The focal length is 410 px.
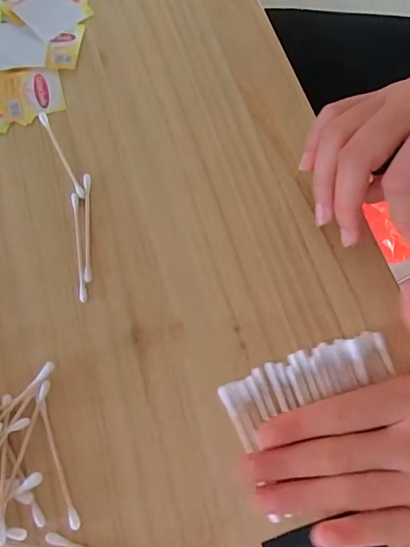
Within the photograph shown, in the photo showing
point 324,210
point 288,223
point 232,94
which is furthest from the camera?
point 232,94

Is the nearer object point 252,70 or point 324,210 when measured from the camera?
point 324,210

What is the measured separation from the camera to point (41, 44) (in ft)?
0.970

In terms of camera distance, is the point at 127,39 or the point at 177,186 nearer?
the point at 177,186

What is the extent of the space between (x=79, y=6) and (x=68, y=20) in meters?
0.017

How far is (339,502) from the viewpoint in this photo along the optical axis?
0.197 metres

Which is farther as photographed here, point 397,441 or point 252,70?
point 252,70

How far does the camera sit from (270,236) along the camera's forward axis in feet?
0.827

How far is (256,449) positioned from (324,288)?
98mm

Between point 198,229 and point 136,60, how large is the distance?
14.1cm

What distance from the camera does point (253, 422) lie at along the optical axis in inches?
8.55

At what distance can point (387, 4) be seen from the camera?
113.4 cm

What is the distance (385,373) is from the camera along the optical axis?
224mm

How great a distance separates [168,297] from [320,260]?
3.71 inches

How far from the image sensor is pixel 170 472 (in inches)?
8.48

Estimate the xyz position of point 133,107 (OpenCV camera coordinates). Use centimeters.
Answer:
(-4.9, -11.5, 28.2)

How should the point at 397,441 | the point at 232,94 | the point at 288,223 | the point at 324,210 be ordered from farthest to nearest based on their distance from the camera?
1. the point at 232,94
2. the point at 288,223
3. the point at 324,210
4. the point at 397,441

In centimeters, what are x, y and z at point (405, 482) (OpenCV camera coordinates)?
(9.5, 9.9, 19.3)

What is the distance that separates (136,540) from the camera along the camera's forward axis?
0.208 m

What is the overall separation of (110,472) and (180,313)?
0.093 m

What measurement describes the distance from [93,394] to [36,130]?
0.180m

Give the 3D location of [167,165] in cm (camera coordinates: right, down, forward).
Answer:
(-2.4, -7.0, 26.6)

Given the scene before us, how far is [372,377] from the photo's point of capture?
0.224 metres
